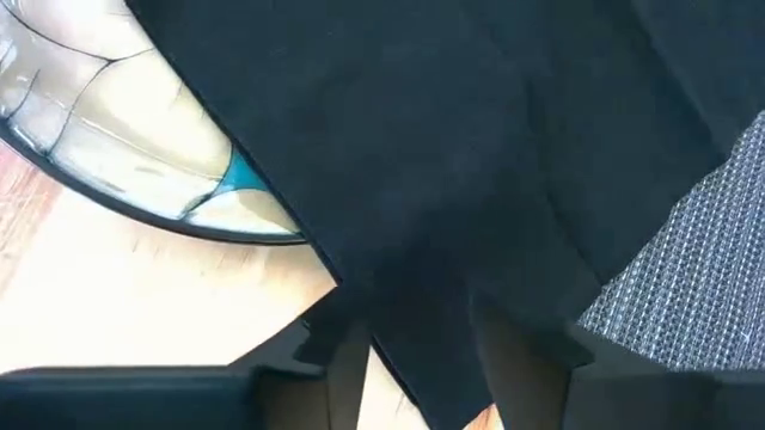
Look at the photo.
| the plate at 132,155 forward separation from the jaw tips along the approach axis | 0.03 m |
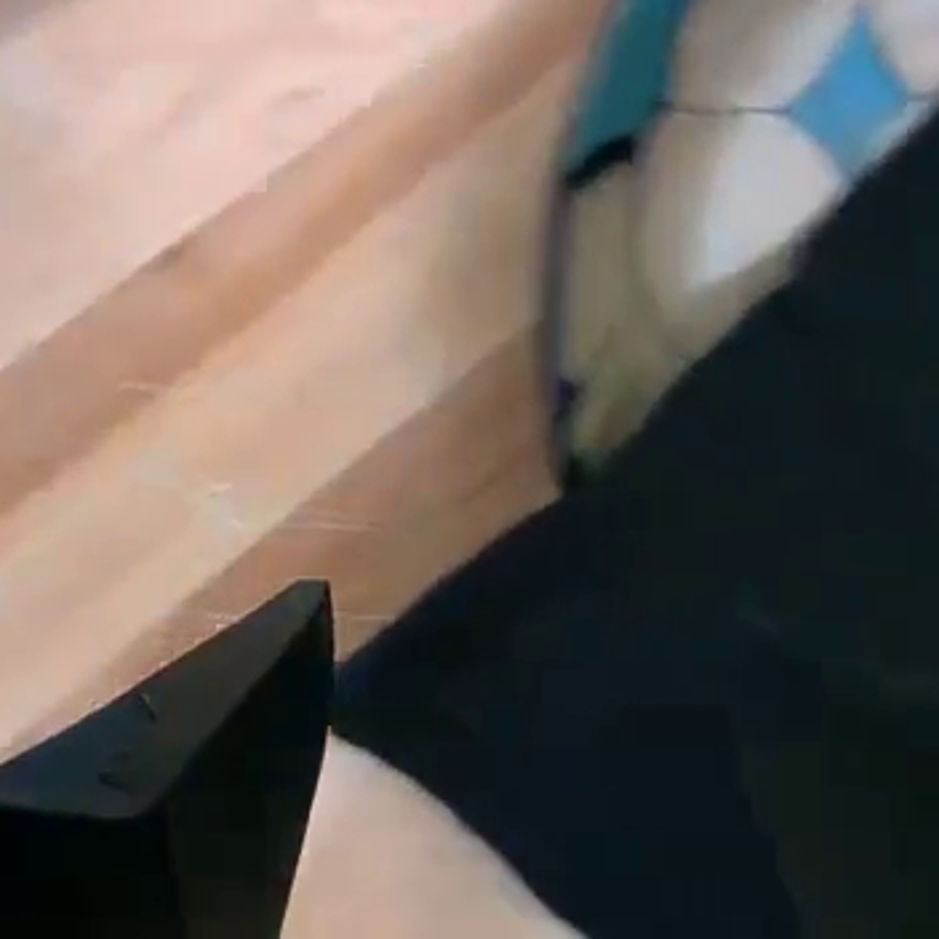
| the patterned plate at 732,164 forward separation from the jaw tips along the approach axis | 0.07 m |
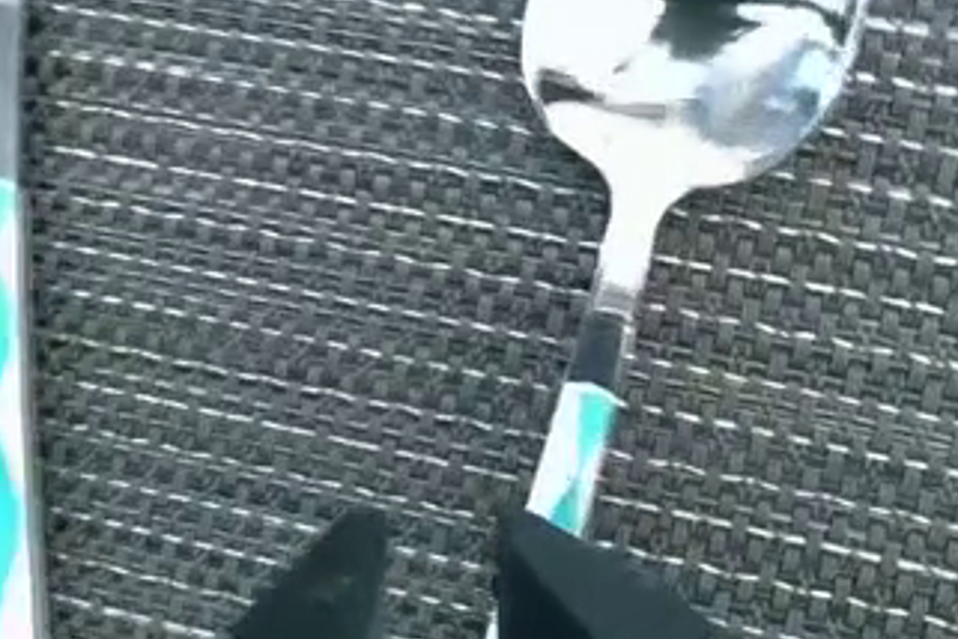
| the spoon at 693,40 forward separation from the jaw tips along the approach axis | 0.05 m |
